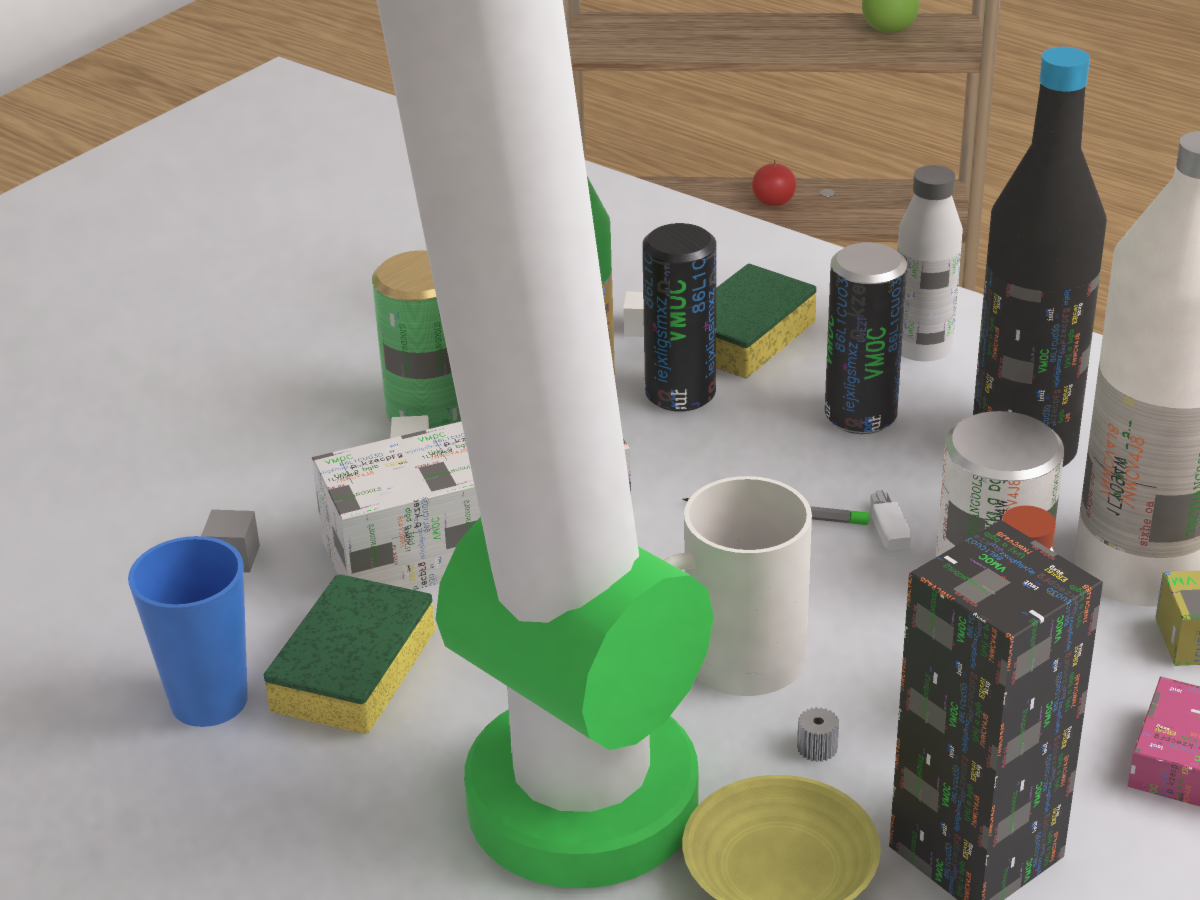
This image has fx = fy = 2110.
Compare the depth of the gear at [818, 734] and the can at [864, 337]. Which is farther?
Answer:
can
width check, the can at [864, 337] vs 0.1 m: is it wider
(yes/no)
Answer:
No.
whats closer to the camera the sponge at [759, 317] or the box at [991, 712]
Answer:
box
